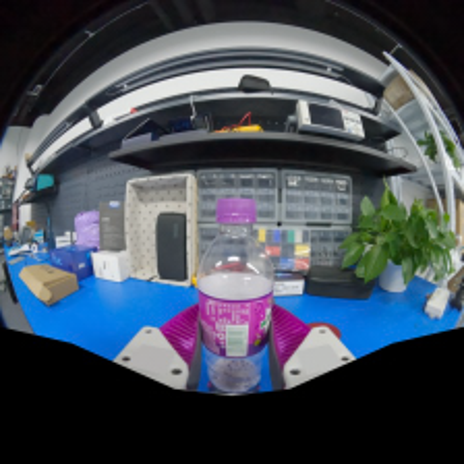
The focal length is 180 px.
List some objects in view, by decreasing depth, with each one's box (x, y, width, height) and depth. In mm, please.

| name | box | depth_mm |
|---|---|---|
| beige fabric storage basket | [124, 174, 73, 112] | 611 |
| purple bag | [75, 211, 24, 38] | 596 |
| dark gray box | [99, 201, 27, 50] | 584 |
| black rectangular case | [155, 213, 31, 69] | 533 |
| white box | [91, 251, 39, 31] | 512 |
| white box | [273, 278, 31, 18] | 466 |
| black box | [307, 265, 68, 35] | 420 |

